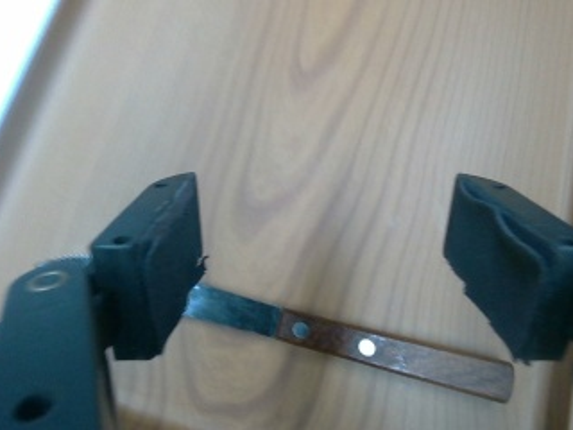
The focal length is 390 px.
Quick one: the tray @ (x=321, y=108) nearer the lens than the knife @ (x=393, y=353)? no
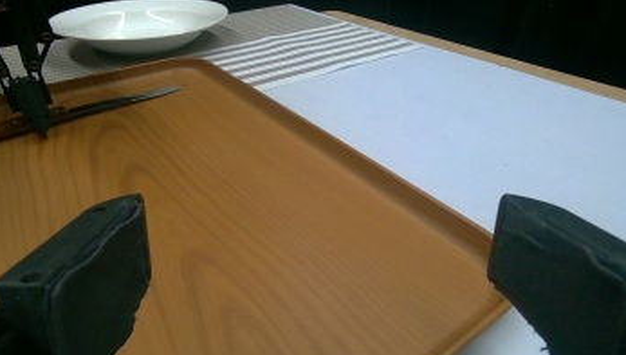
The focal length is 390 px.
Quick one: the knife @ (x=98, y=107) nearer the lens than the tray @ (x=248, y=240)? no
